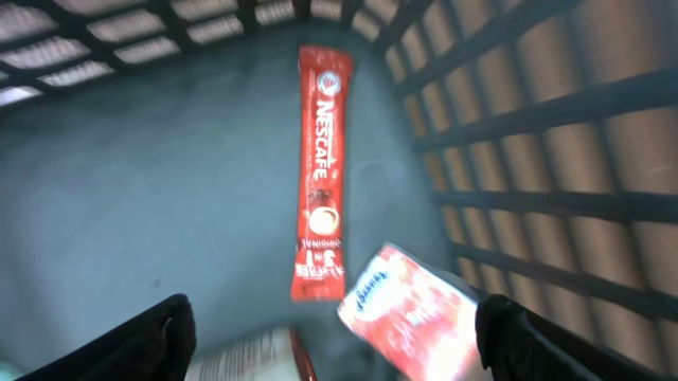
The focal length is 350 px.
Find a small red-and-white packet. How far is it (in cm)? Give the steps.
Location: (406, 311)
Edge pixels: (390, 360), (444, 283)
Size in pixels = √((444 - 390)² + (360 - 283)²) = 94 px
True size ≈ 5.3 cm
Depth = focal length × true size / size in pixels = 350 × 5.3 / 94 = 19.7 cm
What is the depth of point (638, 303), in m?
0.118
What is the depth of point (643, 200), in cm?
10.5
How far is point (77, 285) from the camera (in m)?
0.201
